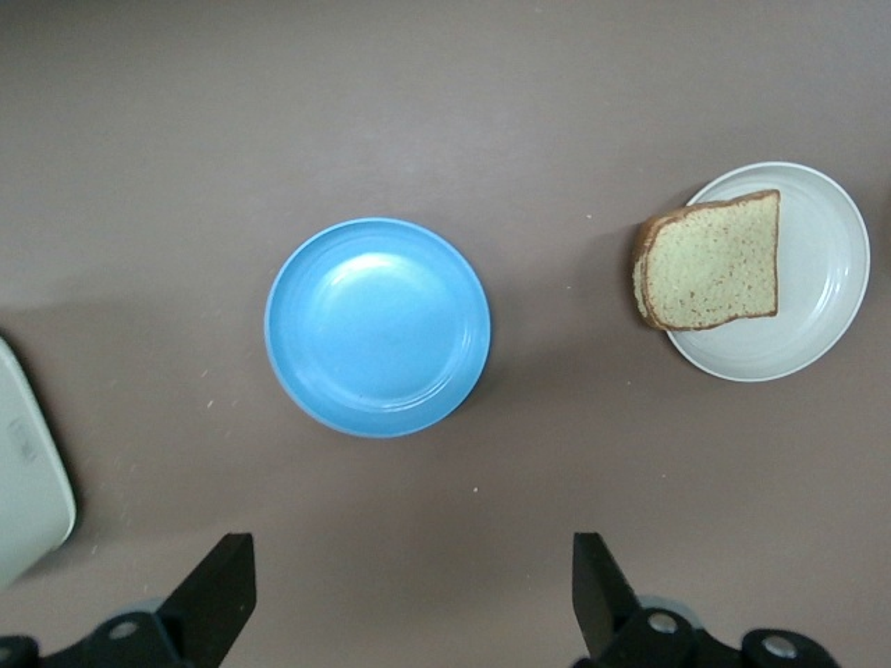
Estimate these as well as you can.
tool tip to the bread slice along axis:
0.314m
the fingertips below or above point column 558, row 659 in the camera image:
above
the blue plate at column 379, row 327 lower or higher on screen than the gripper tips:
higher
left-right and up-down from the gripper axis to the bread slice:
0.231m to the right, then 0.092m up
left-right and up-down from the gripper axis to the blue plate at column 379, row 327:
0.056m to the left, then 0.044m up
